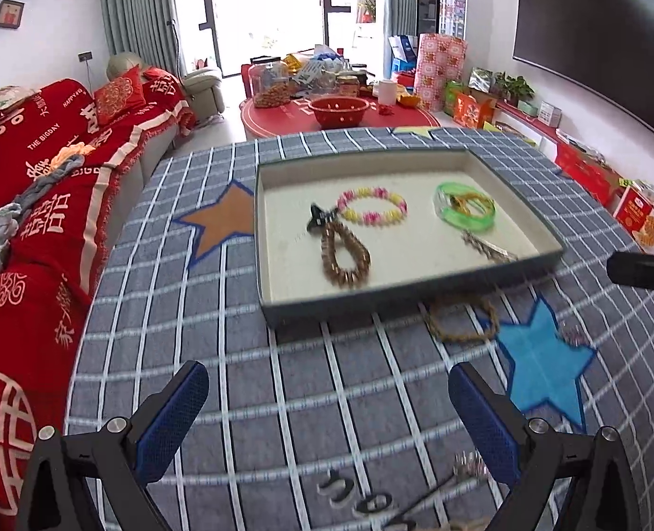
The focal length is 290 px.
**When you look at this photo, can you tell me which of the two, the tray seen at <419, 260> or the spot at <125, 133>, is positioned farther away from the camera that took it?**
The spot at <125, 133>

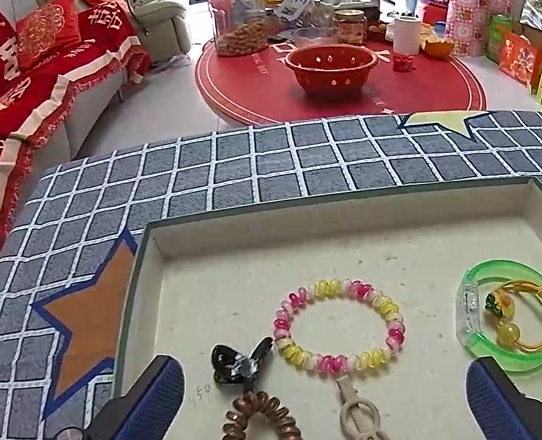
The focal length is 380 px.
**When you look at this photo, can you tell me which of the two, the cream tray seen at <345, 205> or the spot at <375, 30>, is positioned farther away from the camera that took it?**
The spot at <375, 30>

